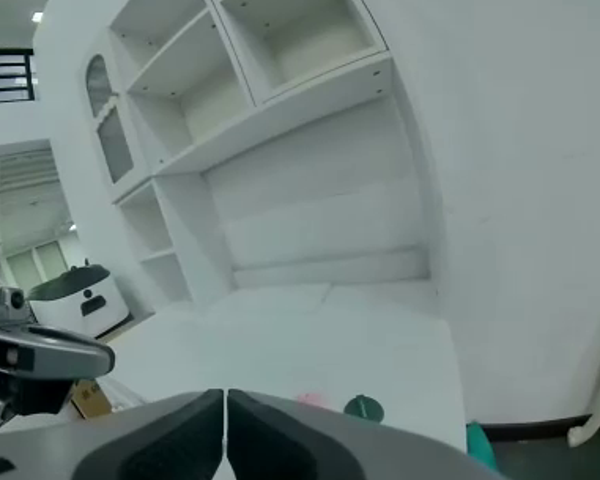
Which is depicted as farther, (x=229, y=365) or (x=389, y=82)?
(x=389, y=82)

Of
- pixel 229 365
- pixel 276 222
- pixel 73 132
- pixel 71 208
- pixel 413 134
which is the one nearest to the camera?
pixel 229 365

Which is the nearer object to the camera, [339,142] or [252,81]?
[252,81]

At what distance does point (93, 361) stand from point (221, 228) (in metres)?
0.816

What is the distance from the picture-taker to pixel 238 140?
0.657 meters

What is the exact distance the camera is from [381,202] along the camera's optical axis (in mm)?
702

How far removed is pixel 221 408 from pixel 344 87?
601 mm

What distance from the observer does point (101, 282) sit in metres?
1.070

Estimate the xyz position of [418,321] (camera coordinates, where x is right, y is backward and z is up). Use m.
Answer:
(0.260, -0.496, -0.165)

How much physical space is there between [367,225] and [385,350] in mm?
389

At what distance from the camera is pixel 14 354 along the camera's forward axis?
77 mm

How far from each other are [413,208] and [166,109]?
0.885m

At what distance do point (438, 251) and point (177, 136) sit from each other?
34.80 inches

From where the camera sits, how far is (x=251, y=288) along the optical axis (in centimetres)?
90.2

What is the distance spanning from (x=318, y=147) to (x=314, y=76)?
27.9 centimetres

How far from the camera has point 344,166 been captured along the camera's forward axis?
28.11 inches

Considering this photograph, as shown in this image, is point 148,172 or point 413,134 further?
point 148,172

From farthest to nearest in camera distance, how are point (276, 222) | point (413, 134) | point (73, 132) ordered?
point (73, 132) > point (276, 222) > point (413, 134)

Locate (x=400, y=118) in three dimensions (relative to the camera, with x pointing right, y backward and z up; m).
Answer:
(0.278, -0.625, 0.319)

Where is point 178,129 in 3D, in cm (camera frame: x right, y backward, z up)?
(-42.9, -78.8, 43.5)

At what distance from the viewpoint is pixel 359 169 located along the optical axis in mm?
700

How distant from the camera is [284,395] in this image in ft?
1.143

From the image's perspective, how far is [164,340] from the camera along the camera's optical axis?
591mm
